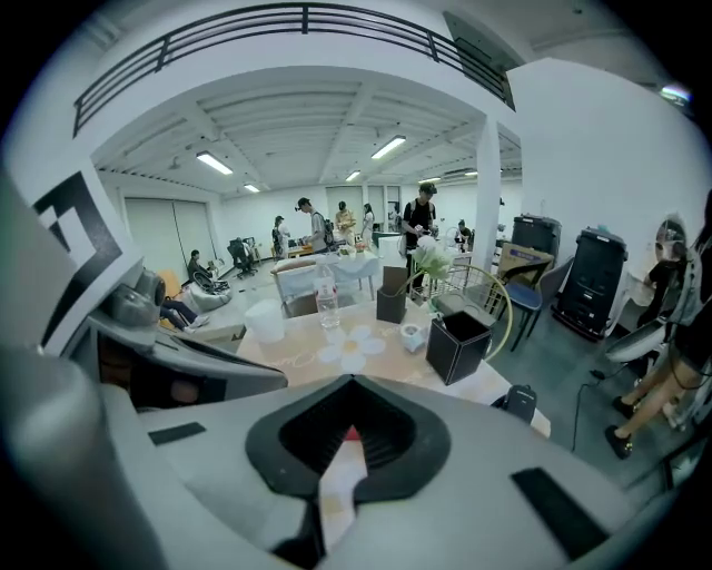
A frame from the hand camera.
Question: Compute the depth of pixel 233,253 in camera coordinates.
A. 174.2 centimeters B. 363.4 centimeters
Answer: B

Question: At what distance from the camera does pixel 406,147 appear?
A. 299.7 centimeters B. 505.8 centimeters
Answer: A

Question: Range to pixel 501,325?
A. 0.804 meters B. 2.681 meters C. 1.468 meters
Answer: C

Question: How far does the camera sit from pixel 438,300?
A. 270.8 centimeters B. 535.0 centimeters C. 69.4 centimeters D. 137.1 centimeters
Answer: C

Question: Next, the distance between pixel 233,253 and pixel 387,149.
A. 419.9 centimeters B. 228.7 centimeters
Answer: A

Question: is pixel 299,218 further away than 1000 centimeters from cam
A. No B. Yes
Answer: A

